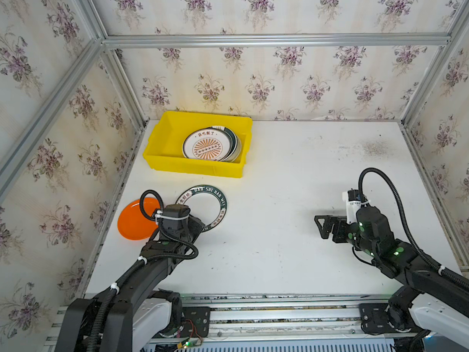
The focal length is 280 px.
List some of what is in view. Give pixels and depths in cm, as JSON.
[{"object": "orange sunburst pattern plate", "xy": [208, 144], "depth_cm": 108.0}, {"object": "green red ringed plate", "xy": [234, 151], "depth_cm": 106.7}, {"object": "aluminium base rail", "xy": [232, 320], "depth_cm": 75.5}, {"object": "yellow plastic bin", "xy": [167, 138], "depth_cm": 116.7}]
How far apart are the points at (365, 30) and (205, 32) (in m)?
0.580
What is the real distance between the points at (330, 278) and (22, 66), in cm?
97.6
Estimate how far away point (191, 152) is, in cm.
105.1
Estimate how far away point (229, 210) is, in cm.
97.3
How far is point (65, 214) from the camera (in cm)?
80.7
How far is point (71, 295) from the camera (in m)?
0.809
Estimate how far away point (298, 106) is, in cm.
123.9
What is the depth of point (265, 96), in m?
1.211
